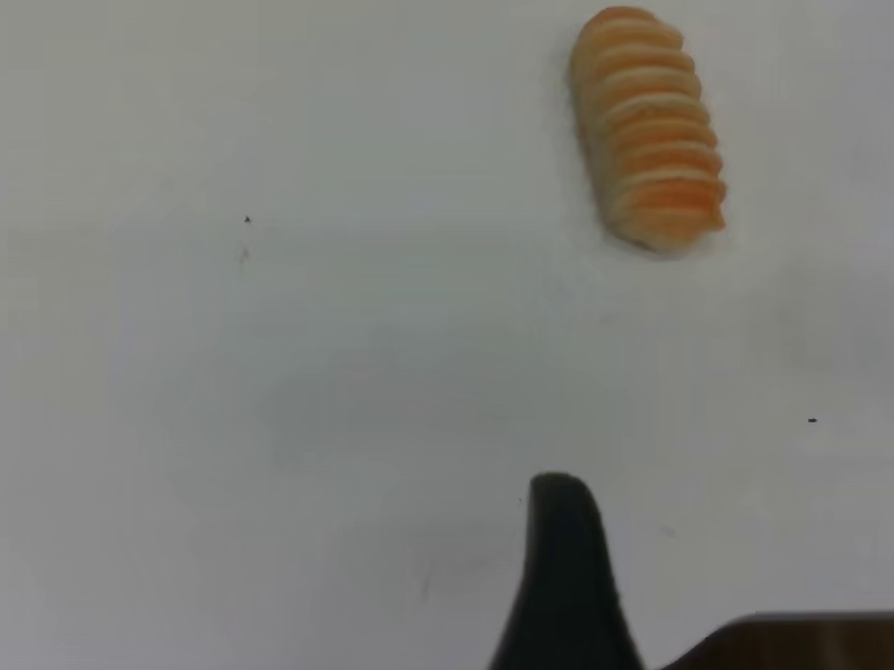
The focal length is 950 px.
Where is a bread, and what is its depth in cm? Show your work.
Location: (648, 126)
Edges: (582, 147), (708, 112)
Apparent span = sqrt((708 - 582)^2 + (147 - 112)^2) = 131 px
Physical span ≈ 6.6 cm
Distance = focal length * physical span / apparent span = 950 * 6.6 / 131 = 47.9 cm
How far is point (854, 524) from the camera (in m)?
0.431
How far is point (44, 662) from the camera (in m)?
0.389
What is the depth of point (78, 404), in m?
0.443
